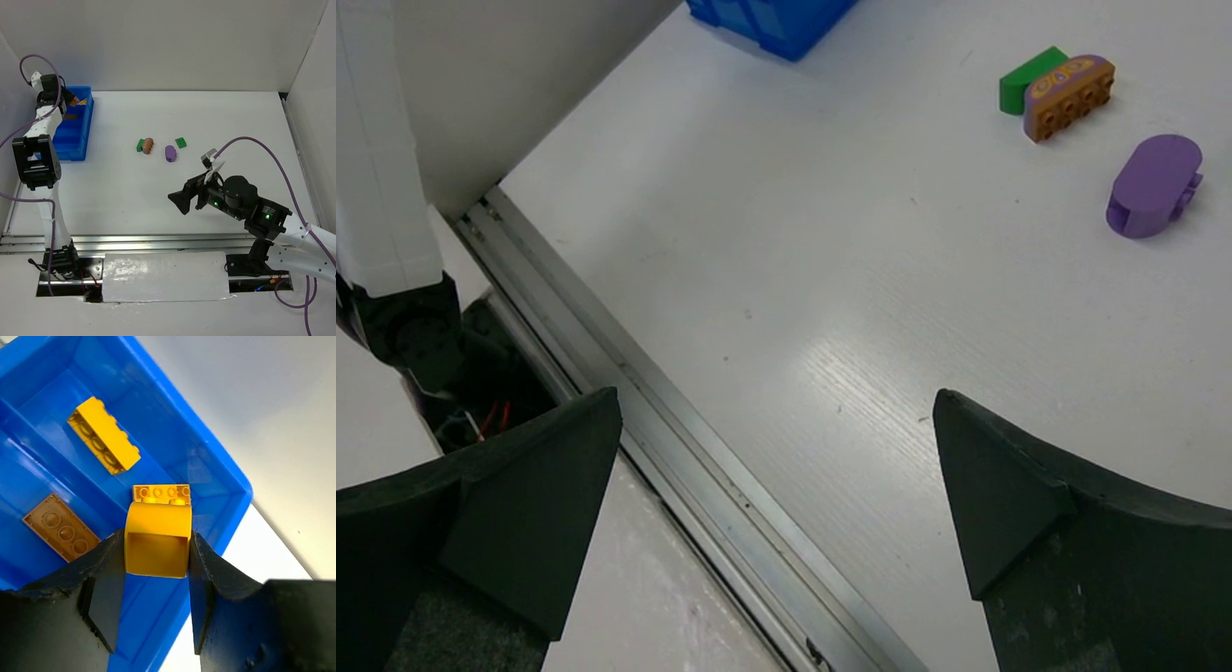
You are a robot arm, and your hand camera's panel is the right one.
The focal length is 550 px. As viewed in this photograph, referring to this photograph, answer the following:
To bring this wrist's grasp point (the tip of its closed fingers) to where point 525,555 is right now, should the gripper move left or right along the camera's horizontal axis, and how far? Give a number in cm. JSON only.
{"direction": "left", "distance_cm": 4.4}

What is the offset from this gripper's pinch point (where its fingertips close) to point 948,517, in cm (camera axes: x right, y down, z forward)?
(10.0, 9.5, 18.9)

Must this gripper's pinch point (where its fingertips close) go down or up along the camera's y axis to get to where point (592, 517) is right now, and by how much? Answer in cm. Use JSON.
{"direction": "down", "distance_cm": 2.5}

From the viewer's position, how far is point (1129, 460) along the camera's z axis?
12.46 inches

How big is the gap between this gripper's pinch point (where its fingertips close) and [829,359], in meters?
0.261

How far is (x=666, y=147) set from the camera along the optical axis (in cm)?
56.5

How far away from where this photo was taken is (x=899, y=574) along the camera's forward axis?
334 mm

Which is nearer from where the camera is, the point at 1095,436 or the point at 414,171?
the point at 1095,436

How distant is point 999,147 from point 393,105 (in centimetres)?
42.1

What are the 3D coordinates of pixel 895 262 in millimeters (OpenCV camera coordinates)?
(76, -53, 421)

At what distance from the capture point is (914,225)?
0.428 metres

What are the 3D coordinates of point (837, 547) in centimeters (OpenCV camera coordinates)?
(2.6, 13.8, 35.3)

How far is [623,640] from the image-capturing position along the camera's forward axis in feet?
1.210

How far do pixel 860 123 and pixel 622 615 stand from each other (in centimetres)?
43.6

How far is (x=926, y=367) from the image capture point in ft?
1.248

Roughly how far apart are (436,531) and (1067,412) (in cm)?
34.2

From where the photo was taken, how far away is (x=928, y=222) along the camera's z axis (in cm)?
42.5

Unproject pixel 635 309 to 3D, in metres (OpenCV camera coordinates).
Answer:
(-0.145, -0.020, 0.492)

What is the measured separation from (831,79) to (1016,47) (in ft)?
0.541

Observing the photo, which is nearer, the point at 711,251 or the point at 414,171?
the point at 414,171

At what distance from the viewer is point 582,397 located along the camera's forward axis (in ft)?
0.439

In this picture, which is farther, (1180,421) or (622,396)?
(622,396)

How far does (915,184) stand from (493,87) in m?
0.504

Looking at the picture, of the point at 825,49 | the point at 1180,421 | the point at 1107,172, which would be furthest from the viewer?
the point at 825,49

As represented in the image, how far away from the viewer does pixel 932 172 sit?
44.3 cm

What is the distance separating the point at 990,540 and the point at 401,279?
16.59 inches

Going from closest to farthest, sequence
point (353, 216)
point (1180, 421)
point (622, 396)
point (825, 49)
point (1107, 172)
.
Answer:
1. point (1180, 421)
2. point (353, 216)
3. point (1107, 172)
4. point (622, 396)
5. point (825, 49)
